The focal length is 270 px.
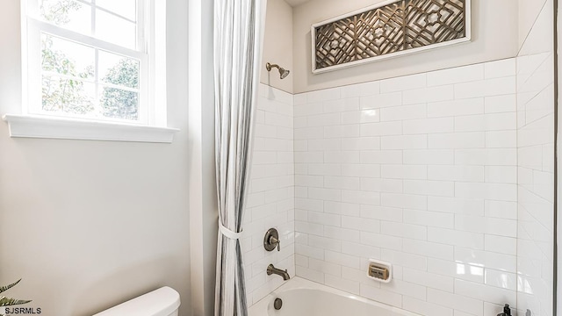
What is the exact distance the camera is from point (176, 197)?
1.43m

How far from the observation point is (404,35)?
5.54 feet

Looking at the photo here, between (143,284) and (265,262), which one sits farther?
(265,262)

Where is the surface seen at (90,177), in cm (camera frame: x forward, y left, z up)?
(111, 79, -8)

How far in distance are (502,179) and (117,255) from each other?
1.97m

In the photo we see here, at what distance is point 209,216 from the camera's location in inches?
57.0

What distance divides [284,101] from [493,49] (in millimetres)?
1315

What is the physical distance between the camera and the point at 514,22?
1.41 meters

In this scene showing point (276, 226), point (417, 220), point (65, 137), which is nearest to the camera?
point (65, 137)

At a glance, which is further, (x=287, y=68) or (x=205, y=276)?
(x=287, y=68)

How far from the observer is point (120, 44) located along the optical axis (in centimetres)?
130

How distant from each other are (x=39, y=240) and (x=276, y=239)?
132cm

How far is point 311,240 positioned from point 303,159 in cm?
65

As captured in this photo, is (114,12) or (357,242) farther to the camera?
(357,242)

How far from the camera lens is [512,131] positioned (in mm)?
1411

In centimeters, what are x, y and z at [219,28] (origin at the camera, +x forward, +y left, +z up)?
(144, 33, 70)

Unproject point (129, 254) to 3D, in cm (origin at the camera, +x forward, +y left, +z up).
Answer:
(124, 71, -45)

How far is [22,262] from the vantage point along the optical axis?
0.95m

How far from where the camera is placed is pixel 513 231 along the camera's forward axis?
1.41 m

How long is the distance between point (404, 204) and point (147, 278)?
1.54 m

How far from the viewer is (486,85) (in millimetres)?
1474

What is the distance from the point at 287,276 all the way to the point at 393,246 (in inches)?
29.3

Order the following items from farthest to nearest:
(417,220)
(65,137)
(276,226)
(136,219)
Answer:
(276,226), (417,220), (136,219), (65,137)
